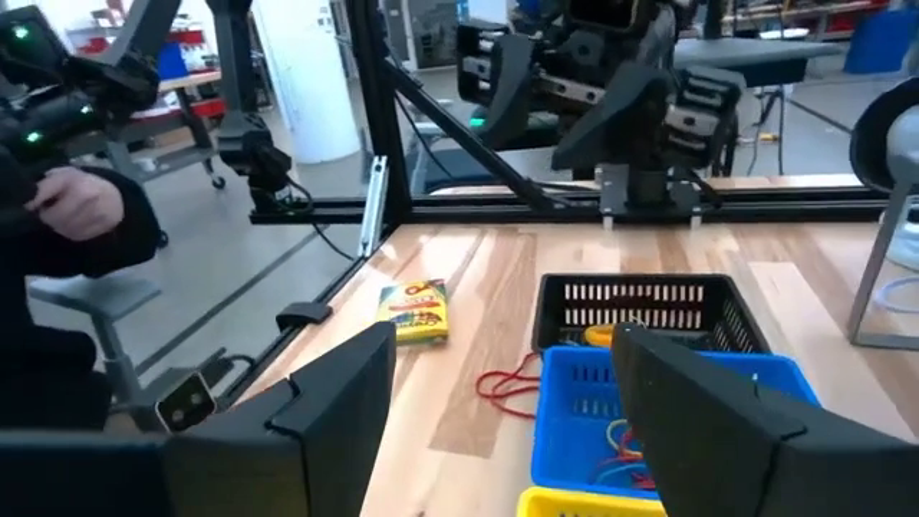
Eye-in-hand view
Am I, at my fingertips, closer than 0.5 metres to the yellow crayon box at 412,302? Yes.
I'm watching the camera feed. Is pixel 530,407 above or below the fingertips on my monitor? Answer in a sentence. Pixel 530,407 appears below the fingertips in the image.
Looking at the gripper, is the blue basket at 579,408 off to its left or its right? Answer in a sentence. The blue basket at 579,408 is positioned to the gripper's right.
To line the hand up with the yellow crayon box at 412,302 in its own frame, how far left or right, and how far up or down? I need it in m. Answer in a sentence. The sideways and vertical offset from the gripper's axis to the yellow crayon box at 412,302 is 0.061 metres to the left and 0.160 metres down.
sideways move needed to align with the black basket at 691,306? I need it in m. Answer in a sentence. The sideways correction needed to align the end effector with the black basket at 691,306 is 0.191 metres to the right.
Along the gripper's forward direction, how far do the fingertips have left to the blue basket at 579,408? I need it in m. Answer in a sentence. In the pointing direction, the distance still to close between the jaws and the blue basket at 579,408 is 0.180 metres.
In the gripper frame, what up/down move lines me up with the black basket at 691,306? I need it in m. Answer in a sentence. The gripper's vertical error to the black basket at 691,306, expressed in its own frame, is 0.125 metres down.
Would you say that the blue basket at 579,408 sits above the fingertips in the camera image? No.
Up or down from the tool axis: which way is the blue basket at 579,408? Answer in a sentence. In the end effector's frame, pointing straight at the blue basket at 579,408 requires the gripper to move down.
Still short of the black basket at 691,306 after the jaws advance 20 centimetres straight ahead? Yes.
